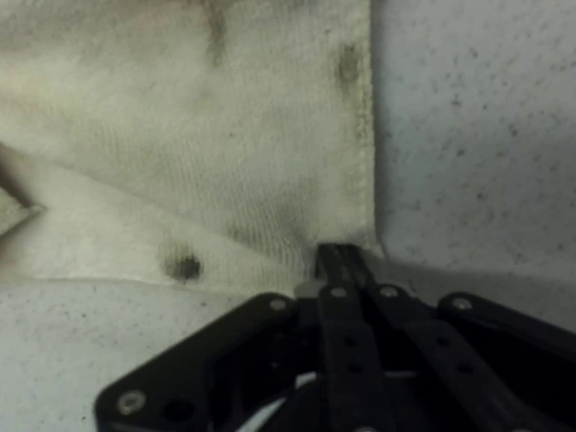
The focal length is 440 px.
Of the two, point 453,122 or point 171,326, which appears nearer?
point 453,122

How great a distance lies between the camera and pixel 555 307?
17.6 centimetres

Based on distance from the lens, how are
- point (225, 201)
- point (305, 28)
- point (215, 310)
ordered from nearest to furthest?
point (305, 28) < point (225, 201) < point (215, 310)

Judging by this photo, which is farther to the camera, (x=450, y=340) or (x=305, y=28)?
(x=305, y=28)

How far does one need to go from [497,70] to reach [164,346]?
16.7 centimetres

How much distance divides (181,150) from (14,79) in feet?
0.21

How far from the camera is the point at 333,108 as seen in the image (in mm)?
146

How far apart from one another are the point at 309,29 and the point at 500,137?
7.1 centimetres

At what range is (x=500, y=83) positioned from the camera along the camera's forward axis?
0.14 m

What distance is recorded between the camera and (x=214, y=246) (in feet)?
0.55

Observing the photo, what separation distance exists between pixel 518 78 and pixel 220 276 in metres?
0.12

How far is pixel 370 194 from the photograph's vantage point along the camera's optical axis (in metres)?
0.15

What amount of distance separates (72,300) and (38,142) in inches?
2.78

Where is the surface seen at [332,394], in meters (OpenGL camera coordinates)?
(0.008, -0.032, -0.080)

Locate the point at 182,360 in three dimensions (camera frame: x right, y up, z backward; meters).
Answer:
(-0.024, -0.032, -0.097)

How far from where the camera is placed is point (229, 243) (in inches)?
6.57

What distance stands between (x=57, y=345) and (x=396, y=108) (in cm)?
17.9

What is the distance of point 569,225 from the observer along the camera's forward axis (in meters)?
0.16

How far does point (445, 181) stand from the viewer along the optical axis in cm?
15.6

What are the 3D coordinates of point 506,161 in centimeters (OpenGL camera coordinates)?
(7.2, 1.8, -15.2)

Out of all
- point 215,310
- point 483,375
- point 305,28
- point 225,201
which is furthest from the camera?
point 215,310

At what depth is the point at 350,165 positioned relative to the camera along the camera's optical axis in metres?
0.15

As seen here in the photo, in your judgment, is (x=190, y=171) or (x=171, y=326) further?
(x=171, y=326)
